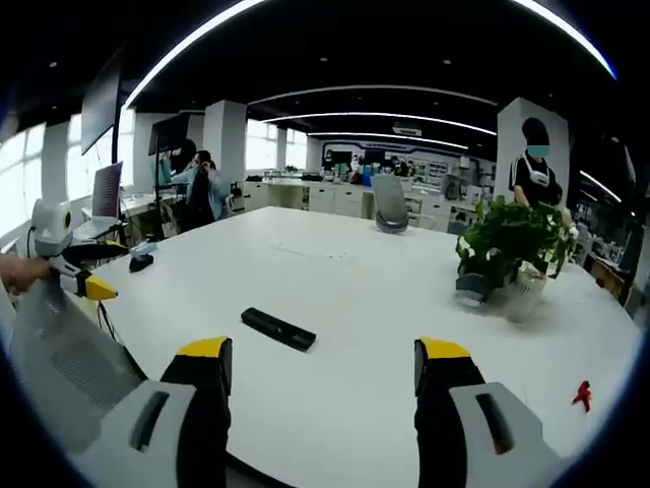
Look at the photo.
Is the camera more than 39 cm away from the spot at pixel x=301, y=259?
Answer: yes
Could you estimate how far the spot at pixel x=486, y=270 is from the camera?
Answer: 42.1 cm
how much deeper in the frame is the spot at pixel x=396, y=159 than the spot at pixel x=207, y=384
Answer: 478.9 cm
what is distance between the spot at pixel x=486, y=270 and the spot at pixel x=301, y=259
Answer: 54.0 cm
